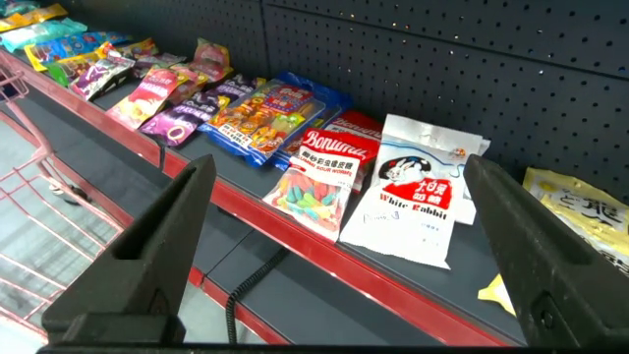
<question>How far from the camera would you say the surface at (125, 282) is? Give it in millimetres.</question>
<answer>71</answer>
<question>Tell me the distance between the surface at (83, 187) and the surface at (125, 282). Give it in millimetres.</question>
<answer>1229</answer>
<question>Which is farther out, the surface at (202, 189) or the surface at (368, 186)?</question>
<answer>surface at (368, 186)</answer>
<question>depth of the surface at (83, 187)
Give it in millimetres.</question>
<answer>1059</answer>
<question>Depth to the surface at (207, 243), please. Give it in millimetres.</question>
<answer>898</answer>
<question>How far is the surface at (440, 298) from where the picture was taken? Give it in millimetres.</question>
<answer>381</answer>
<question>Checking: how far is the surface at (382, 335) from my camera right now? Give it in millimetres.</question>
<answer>719</answer>
